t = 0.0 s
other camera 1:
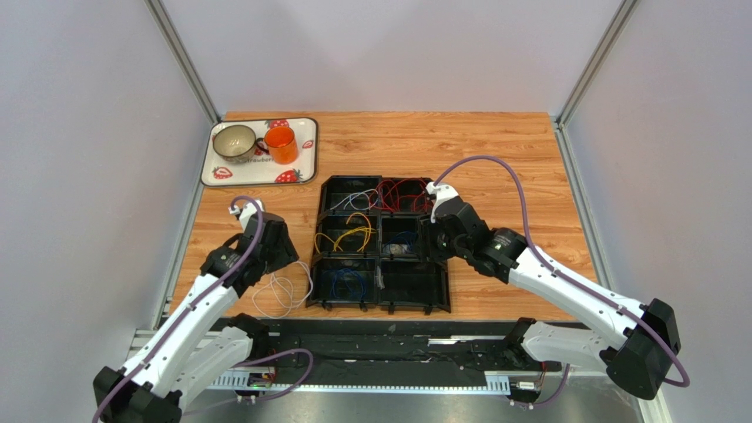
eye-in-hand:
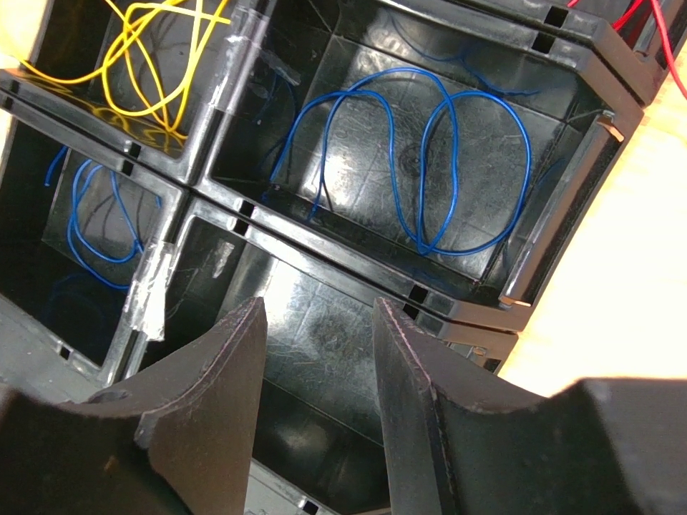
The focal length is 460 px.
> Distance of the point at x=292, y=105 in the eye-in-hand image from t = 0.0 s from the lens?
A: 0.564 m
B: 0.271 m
B
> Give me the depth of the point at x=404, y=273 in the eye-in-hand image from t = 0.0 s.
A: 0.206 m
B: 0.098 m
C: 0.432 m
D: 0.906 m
A
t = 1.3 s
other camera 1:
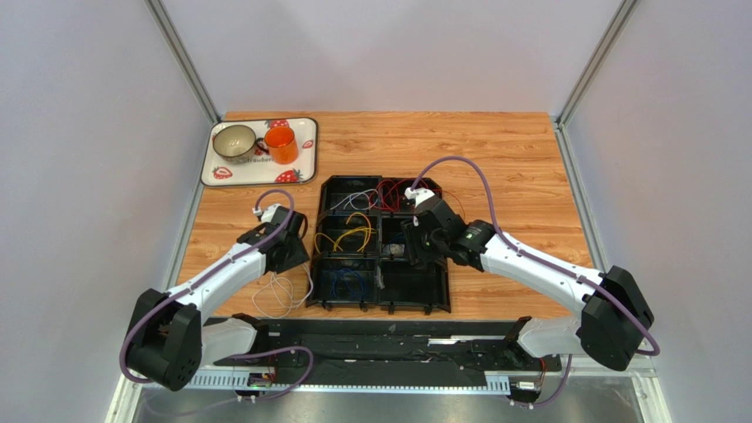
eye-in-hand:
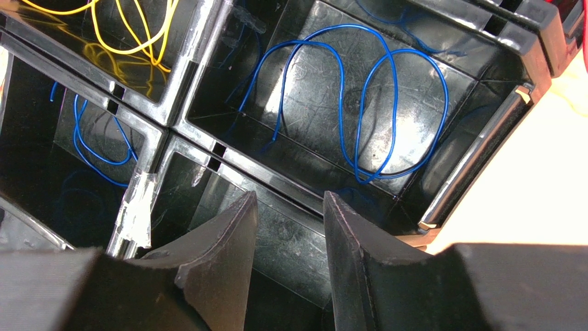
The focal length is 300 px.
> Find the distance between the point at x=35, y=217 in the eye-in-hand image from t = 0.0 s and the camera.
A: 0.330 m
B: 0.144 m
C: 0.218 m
A
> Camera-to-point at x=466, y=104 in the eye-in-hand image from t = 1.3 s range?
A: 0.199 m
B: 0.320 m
A
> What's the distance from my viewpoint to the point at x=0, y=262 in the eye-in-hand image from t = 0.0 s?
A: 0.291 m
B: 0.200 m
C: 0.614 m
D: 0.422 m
A
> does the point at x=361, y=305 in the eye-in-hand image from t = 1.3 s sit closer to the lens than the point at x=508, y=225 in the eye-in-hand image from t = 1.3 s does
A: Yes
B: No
A
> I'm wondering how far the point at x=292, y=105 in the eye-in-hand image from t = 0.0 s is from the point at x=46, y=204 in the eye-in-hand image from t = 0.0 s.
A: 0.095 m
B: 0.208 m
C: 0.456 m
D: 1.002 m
B
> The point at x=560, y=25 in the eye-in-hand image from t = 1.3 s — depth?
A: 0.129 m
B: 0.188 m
A
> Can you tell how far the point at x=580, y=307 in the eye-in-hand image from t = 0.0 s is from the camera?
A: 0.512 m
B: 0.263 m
B
